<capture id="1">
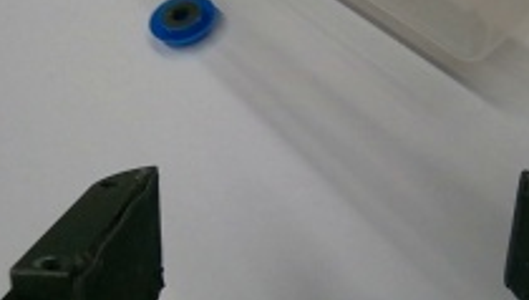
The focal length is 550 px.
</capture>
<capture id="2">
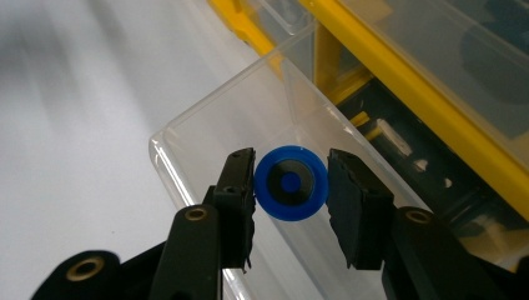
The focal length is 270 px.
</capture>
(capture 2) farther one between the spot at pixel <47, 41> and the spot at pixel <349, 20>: the spot at pixel <47, 41>
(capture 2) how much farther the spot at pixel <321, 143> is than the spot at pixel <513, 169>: 12.1 centimetres
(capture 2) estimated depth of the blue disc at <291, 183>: 9.3 centimetres
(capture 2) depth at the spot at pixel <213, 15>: 28.9 centimetres
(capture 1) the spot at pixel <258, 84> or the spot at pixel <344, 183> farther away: the spot at pixel <258, 84>
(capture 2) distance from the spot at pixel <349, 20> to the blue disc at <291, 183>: 6.9 centimetres
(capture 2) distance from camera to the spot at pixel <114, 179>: 24.0 centimetres
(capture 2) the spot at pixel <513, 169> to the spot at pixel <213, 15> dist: 28.7 centimetres
